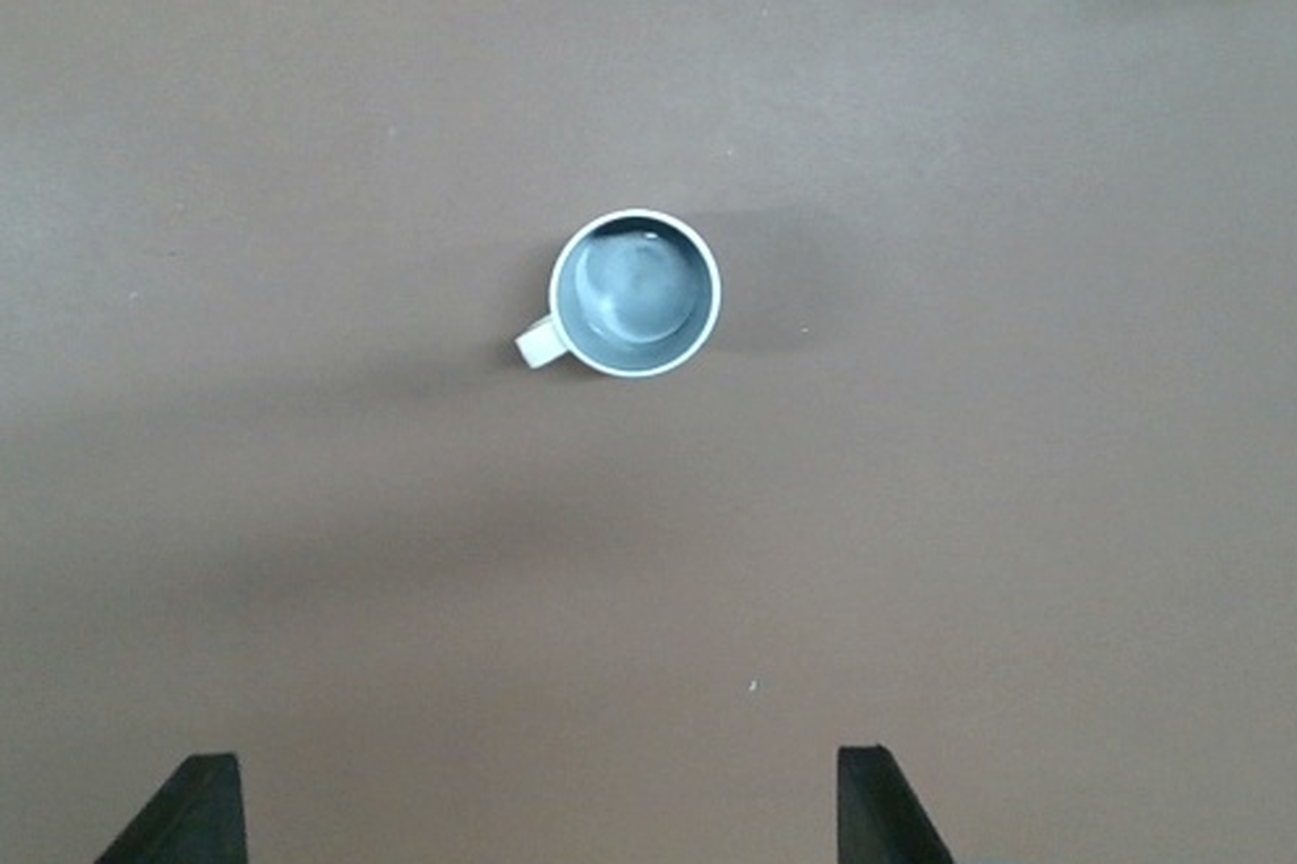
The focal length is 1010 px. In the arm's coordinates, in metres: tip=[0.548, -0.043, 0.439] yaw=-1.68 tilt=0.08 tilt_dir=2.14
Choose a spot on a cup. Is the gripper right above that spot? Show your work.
Cup: at (638, 283)
Going straight down, the gripper lands at: (631, 375)
Gap right in the picture ≈ 0.004 m
Gap up in the picture ≈ 0.056 m
Picture right, in the arm's axes = (cos(yaw), sin(yaw)) = (cos(-1.68), sin(-1.68)) = (-0.109, -0.994)
Picture up, in the arm's axes = (-sin(yaw), cos(yaw)) = (0.994, -0.109)
Move = gap right * picture right + gap up * picture up = 0.004 * (-0.109, -0.994) + 0.056 * (0.994, -0.109) = (0.055, -0.010) m
New position = tip + move = (0.548, -0.043) + (0.055, -0.010) = (0.603, -0.053) m
Distance to move = sqrt(0.055^2 + (-0.010)^2) = 0.056 m
Lined up (within 0.02 m)? 0.056 >= 0.02, so no
